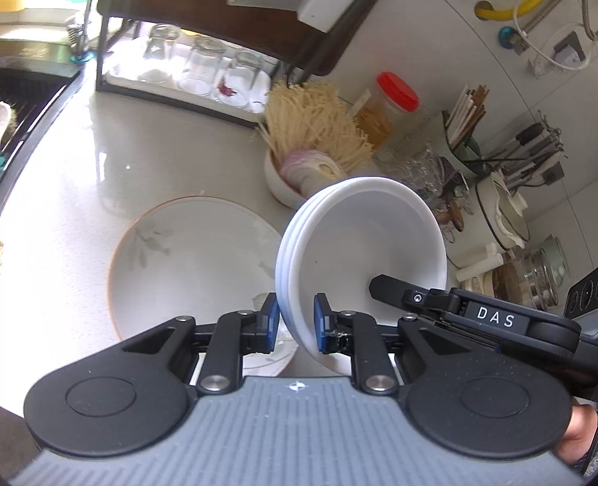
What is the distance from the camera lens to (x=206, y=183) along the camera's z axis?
336mm

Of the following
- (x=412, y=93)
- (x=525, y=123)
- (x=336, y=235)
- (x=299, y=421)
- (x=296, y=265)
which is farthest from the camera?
(x=525, y=123)

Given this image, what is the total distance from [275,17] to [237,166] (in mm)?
232

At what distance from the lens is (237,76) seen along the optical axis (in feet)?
1.260

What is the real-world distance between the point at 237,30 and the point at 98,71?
0.214m

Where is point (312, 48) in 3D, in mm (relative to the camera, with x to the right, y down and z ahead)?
(21, -285, 359)

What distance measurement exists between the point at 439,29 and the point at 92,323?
66.8 cm

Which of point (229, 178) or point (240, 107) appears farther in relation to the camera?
point (240, 107)

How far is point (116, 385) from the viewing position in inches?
1.98

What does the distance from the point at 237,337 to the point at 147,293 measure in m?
0.185

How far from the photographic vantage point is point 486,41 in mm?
357

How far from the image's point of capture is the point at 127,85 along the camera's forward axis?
1.014ft

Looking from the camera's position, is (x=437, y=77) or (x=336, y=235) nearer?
(x=336, y=235)

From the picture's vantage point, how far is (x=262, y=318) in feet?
0.352

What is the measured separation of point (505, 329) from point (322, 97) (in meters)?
0.323

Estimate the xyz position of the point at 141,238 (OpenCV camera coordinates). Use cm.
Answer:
(-14.1, 0.2, 22.4)

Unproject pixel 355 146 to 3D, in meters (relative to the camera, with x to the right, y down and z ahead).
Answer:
(0.077, -0.122, 0.366)

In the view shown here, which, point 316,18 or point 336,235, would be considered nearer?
point 336,235

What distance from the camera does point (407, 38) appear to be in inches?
15.40

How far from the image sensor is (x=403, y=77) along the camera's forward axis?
0.470 metres

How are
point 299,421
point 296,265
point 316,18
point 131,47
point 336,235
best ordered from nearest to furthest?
point 299,421 → point 296,265 → point 336,235 → point 316,18 → point 131,47

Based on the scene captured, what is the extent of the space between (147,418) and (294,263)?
0.100m

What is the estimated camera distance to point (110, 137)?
0.285m
